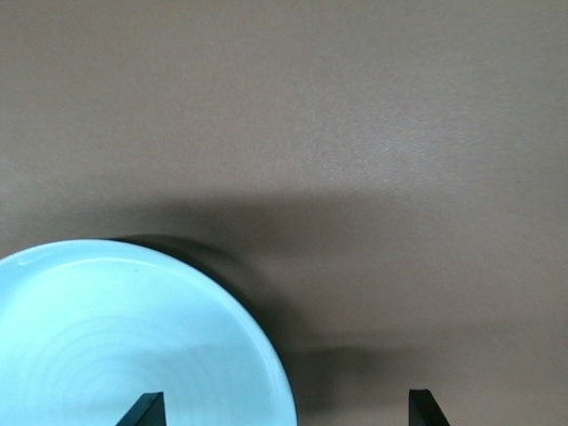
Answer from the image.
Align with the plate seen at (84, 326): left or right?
My answer: left.
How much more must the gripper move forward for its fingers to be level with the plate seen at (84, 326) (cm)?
4.5 cm ahead.
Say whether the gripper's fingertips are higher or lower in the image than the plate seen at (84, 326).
The gripper's fingertips are lower in the image.
